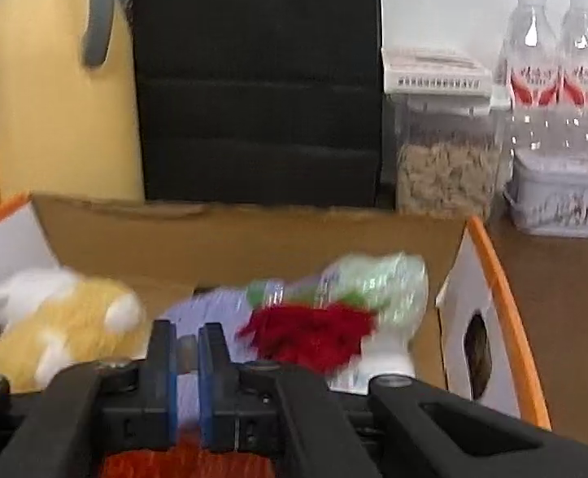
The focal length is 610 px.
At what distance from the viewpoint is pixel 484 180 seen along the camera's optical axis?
54.4cm

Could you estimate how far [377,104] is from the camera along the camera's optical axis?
21.66 inches

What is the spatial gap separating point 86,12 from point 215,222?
212mm

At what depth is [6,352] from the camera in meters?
0.266

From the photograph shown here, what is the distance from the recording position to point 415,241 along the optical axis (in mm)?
395

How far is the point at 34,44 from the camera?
44.3 centimetres

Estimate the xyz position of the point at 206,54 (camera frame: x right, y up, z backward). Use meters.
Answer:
(-0.083, 0.181, -0.572)

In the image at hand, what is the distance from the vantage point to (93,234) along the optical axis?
0.427 m

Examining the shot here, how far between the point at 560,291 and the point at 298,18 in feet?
1.094

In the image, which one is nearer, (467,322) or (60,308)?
(60,308)

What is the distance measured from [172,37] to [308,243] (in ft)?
0.965

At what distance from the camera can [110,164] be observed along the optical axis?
50.5 centimetres

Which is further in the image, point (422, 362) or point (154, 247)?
point (154, 247)

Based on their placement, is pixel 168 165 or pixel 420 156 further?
pixel 168 165

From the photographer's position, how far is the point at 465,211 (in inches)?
21.96

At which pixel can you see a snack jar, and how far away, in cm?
(443, 160), 54.5 cm

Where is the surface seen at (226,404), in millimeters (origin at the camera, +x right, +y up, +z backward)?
(-10, -27, -96)

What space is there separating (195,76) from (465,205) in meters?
0.292
